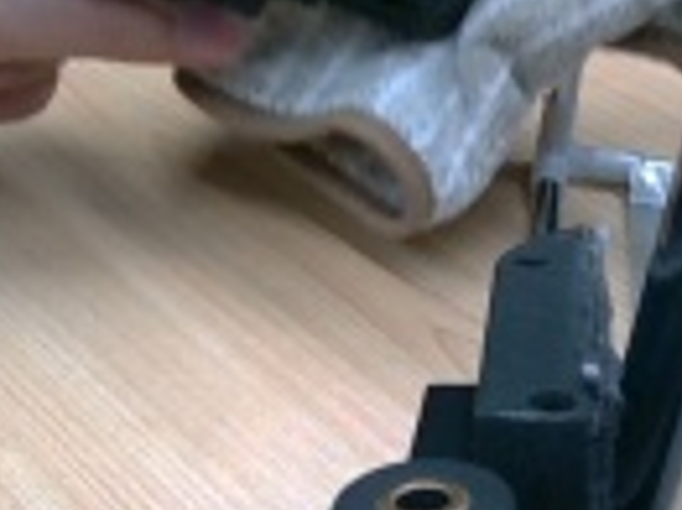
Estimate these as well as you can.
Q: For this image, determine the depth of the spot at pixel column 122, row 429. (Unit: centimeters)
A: 27.0
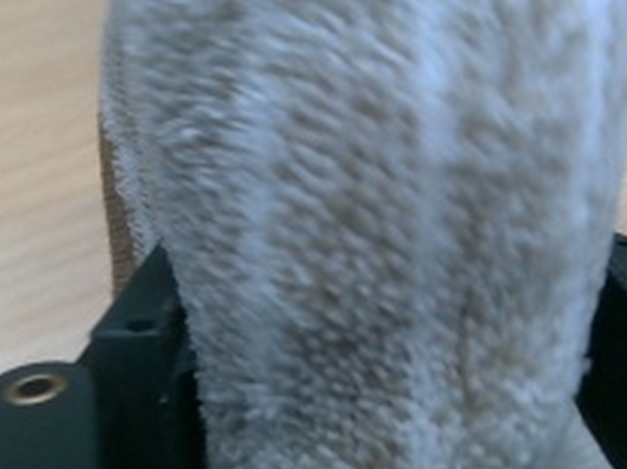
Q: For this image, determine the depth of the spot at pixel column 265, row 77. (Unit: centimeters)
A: 6.1
